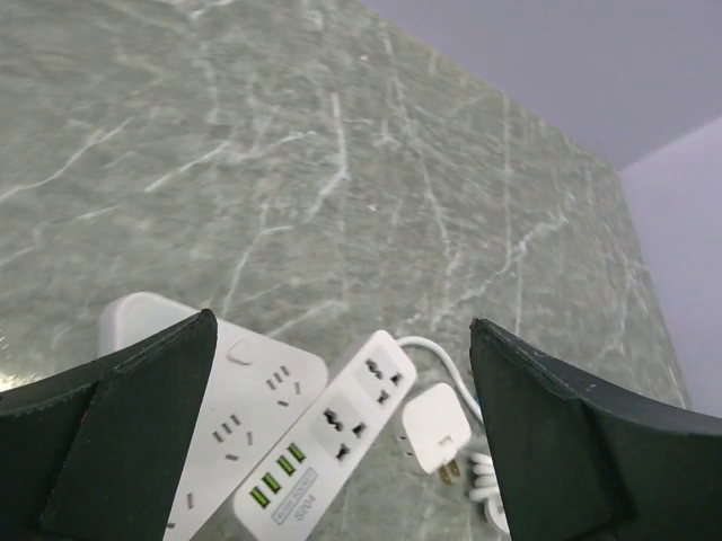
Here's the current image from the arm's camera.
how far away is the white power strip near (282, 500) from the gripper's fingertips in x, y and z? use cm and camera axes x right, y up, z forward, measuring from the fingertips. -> (-3.7, -11.0, 9.6)
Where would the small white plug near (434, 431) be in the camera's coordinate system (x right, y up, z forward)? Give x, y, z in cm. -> (5.9, -12.3, 34.3)
